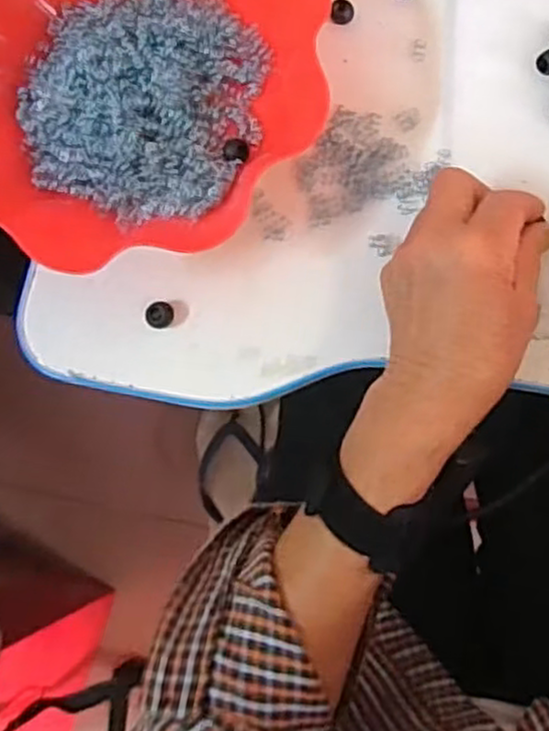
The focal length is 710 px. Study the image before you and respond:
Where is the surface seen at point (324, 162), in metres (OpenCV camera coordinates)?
(0.029, -0.123, 0.416)

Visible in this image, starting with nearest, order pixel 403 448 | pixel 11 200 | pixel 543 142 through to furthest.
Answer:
1. pixel 403 448
2. pixel 543 142
3. pixel 11 200

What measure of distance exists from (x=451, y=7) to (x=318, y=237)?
0.550 ft

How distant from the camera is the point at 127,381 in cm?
44.5

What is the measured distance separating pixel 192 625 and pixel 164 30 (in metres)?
0.329

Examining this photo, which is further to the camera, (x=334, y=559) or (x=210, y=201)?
(x=210, y=201)

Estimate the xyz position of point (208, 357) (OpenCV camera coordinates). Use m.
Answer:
(-0.036, -0.008, 0.429)

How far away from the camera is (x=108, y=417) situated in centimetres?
114.8

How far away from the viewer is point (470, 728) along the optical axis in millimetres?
421

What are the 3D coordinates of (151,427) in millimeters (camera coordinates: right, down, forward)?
(-176, 82, 1133)

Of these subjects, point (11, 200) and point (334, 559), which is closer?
point (334, 559)

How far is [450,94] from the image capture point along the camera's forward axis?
1.308 ft

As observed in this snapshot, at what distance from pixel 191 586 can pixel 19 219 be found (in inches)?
8.42

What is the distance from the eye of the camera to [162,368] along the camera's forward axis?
0.438 metres

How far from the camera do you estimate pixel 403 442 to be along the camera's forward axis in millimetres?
332

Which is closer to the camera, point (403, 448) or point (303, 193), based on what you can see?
point (403, 448)

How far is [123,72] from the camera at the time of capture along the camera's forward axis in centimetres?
42.4

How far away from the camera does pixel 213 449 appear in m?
1.051

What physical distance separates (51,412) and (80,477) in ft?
0.373

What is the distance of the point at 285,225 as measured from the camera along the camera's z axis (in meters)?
0.423

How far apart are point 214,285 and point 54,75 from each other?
0.521 ft

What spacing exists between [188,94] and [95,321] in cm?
14.8

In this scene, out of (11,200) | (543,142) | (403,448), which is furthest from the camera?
(11,200)
